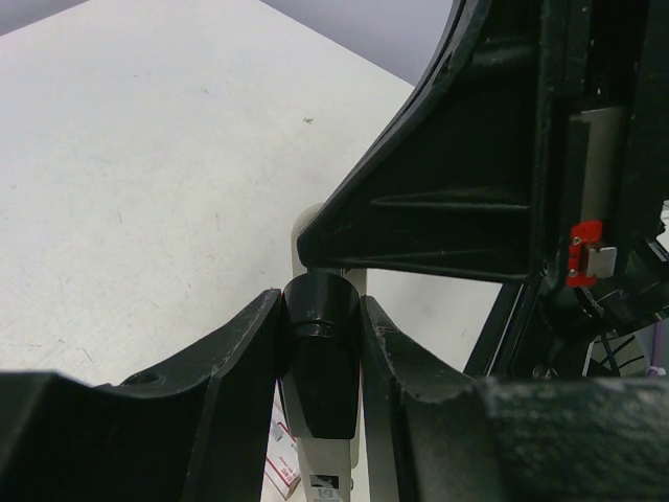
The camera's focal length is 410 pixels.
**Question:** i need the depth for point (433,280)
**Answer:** 45.3 centimeters.

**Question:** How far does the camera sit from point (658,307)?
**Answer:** The depth is 32.2 centimeters.

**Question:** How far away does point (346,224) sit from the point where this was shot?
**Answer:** Roughly 13.7 centimeters from the viewpoint.

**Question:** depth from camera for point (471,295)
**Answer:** Somewhere near 45.3 centimeters.

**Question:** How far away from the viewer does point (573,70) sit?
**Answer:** Around 9.2 centimeters.

